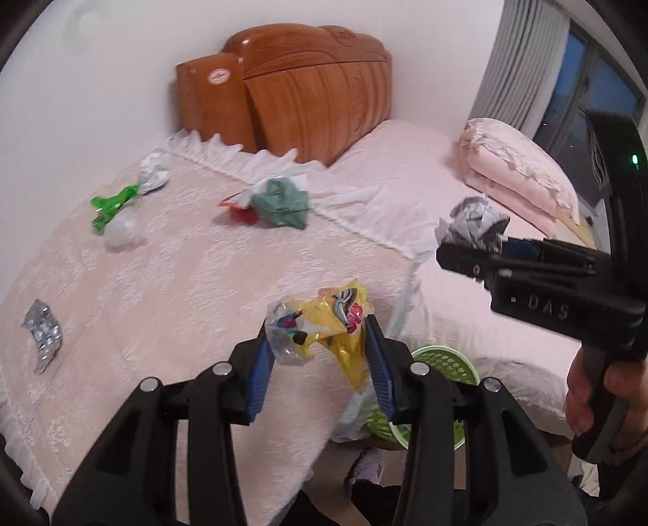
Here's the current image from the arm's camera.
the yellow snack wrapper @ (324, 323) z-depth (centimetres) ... 10.6
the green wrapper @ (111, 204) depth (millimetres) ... 277
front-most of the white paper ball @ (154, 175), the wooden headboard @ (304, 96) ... white paper ball
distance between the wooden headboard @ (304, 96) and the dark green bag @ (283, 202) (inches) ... 21.5
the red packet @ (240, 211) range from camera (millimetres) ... 313
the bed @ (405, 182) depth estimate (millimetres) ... 980
